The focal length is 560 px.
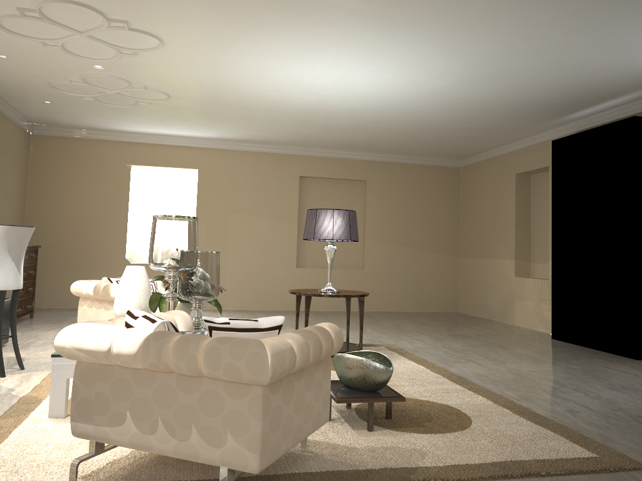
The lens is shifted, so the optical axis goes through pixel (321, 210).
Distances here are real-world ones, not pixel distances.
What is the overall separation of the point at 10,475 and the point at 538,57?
163 inches

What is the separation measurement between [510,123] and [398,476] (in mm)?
5034

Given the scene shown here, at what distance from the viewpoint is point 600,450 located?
240 centimetres

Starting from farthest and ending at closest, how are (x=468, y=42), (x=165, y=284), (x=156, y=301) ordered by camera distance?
1. (x=468, y=42)
2. (x=156, y=301)
3. (x=165, y=284)

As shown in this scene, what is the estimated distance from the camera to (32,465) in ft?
6.69

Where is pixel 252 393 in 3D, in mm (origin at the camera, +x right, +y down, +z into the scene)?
(-206, 552, 1680)

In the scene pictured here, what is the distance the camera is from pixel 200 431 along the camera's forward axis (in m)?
1.73

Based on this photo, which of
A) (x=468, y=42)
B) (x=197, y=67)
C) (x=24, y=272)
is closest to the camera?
(x=468, y=42)

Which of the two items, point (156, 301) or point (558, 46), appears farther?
point (558, 46)

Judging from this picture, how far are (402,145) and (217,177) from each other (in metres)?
2.62

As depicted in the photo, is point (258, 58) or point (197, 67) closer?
point (258, 58)

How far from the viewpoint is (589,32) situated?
3731mm

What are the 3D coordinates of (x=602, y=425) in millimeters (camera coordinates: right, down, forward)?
(1429, 1093, 2821)

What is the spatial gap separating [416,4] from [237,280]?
17.1 ft

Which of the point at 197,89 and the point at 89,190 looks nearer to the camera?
the point at 197,89

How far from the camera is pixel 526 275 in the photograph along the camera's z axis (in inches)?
281

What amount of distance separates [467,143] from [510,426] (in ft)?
17.2

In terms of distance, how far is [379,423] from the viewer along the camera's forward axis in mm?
2692

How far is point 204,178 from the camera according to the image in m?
7.78

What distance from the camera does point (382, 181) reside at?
27.5 feet

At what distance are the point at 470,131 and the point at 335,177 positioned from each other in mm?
2229

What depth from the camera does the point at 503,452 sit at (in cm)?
233

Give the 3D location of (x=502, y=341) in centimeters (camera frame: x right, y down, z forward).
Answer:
(184, 132, 564)
